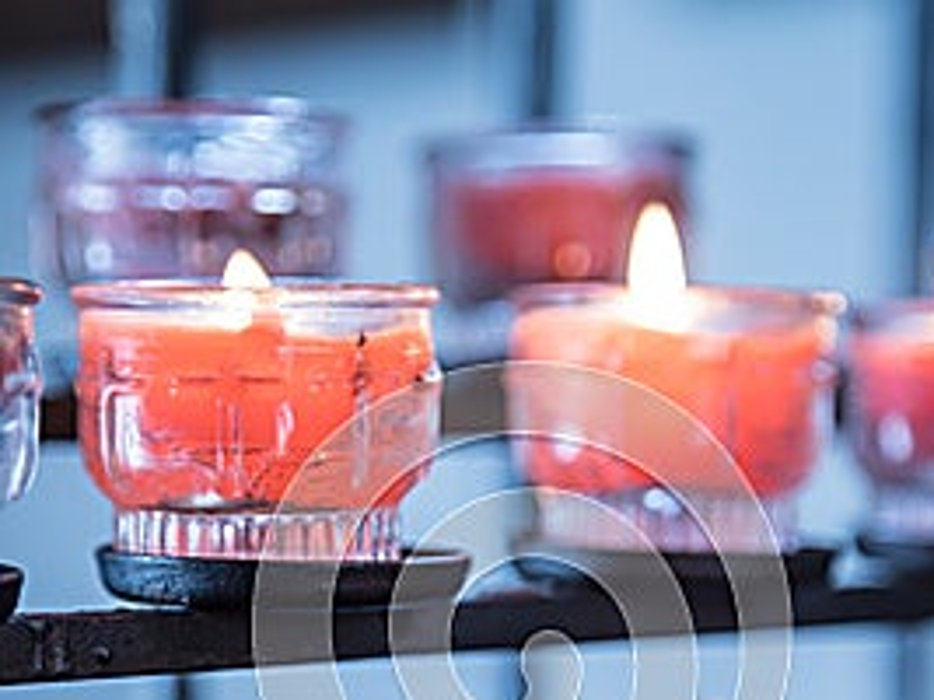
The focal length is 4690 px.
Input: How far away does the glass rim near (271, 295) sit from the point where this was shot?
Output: 734 mm.
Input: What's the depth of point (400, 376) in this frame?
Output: 740 mm.
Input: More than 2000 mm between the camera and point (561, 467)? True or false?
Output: False.
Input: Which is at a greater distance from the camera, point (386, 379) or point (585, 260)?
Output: Point (585, 260).
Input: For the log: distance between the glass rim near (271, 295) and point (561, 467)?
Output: 92 mm.
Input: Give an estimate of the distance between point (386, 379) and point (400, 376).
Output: 3 mm.
